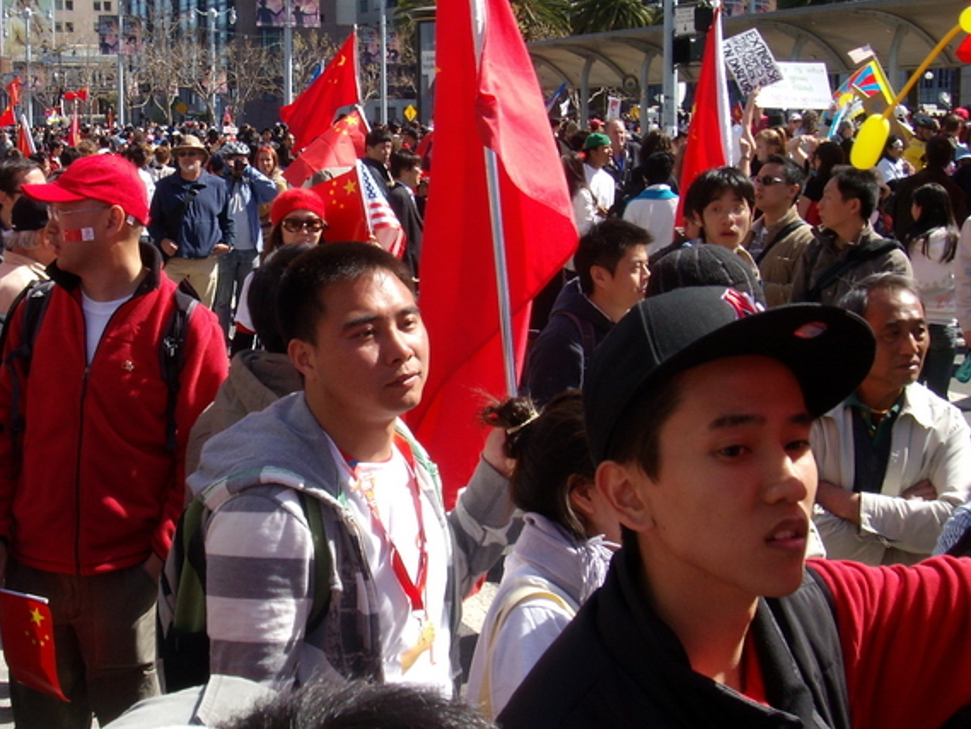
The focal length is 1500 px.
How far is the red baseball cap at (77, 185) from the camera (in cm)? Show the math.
Edges: (22, 187), (148, 217)
True size ≈ 27.0 cm
Apparent size = sqrt((148 - 22)^2 + (217 - 187)^2) = 130 px
Depth = focal length * true size / apparent size = 1500 * 27.0 / 130 = 311.5 cm
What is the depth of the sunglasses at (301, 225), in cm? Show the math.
Edges: (281, 224), (326, 224)
True size ≈ 15.6 cm
Apparent size = 326 - 281 = 45 px
Depth = focal length * true size / apparent size = 1500 * 15.6 / 45 = 520.0 cm
